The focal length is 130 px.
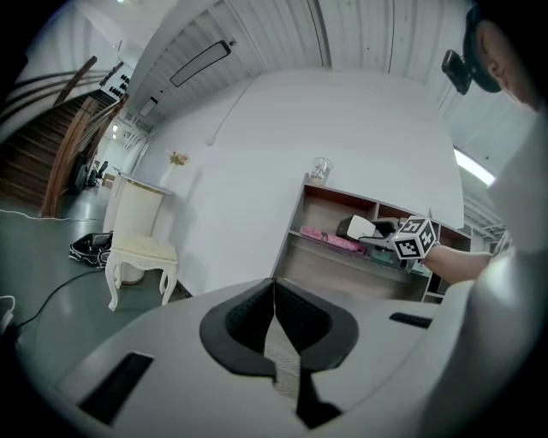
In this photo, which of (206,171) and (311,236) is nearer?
(311,236)

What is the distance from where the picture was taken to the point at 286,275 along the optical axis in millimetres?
598

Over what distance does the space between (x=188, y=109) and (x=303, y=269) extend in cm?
306.8

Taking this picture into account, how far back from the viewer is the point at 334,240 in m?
0.417

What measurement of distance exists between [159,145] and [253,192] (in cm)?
262.1

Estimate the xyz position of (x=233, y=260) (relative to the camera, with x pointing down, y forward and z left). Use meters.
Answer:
(0.260, 0.725, 0.233)

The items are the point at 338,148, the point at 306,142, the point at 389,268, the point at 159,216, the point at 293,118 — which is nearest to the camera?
the point at 389,268

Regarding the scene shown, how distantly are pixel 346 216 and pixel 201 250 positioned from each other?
92.4cm

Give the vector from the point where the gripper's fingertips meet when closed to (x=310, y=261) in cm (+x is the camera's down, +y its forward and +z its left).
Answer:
(15.7, 46.7, -16.9)

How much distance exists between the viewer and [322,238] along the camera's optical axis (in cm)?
43.3

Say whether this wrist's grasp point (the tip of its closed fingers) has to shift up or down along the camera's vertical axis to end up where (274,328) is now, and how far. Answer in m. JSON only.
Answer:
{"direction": "down", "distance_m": 0.326}

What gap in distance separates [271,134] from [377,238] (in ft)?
2.926

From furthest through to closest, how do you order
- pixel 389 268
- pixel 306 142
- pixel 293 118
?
pixel 293 118 > pixel 306 142 > pixel 389 268

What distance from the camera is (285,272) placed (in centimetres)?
60.2

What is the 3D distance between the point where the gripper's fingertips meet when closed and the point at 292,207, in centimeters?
57.6

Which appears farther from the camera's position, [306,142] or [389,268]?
[306,142]

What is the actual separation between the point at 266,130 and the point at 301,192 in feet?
2.188

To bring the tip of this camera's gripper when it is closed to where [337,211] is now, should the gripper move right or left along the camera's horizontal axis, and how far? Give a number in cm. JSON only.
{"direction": "right", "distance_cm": 30.5}

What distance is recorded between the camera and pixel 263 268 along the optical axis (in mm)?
651

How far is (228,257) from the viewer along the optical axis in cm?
74.1

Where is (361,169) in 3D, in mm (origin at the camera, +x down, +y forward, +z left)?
(-247, 579, -468)

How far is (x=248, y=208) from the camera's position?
2.503 feet

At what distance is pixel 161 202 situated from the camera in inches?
48.05

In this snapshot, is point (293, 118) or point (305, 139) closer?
point (305, 139)

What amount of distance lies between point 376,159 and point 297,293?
813mm

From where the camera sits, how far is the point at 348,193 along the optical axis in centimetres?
46.2

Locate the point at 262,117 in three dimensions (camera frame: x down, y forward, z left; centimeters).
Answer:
(-82.9, 92.1, 8.5)
